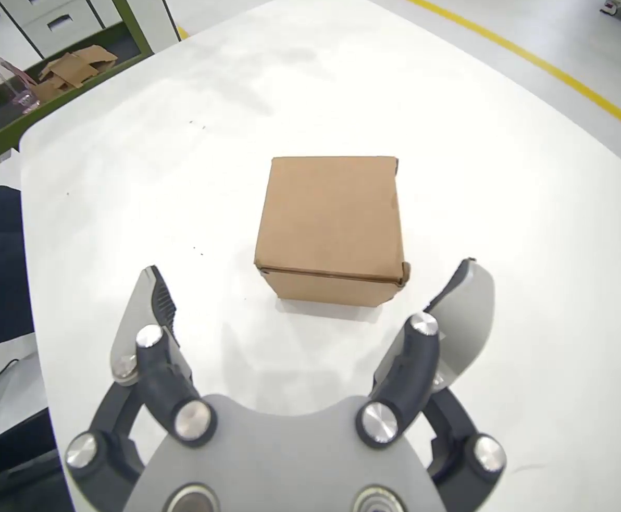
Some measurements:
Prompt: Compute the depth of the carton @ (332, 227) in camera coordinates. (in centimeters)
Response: 14.4 cm, roughly.

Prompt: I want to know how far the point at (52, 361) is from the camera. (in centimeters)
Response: 20.3 cm, roughly.

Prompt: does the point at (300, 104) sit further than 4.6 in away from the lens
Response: Yes.

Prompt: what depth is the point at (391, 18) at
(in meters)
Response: Approximately 0.348 m.

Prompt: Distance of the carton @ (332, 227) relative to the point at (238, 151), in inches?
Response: About 7.5 in, straight-line.

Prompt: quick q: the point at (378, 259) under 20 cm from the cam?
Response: Yes.

